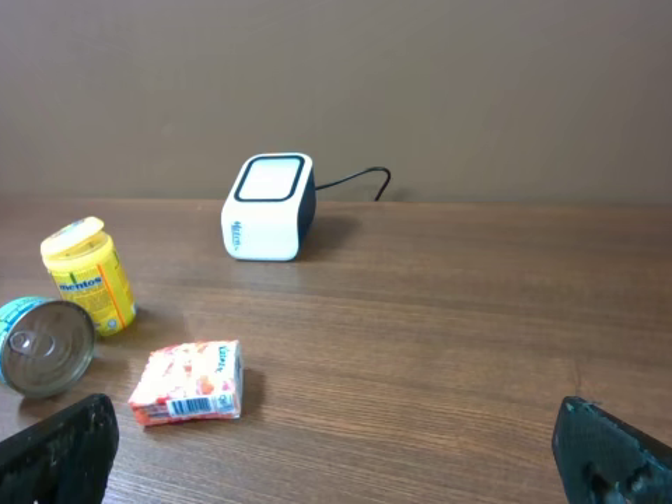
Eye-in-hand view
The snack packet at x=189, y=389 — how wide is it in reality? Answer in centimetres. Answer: About 7.2 cm.
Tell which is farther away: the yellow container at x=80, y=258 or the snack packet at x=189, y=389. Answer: The yellow container is more distant.
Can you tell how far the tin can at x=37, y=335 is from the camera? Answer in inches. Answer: Approximately 13.3 in.
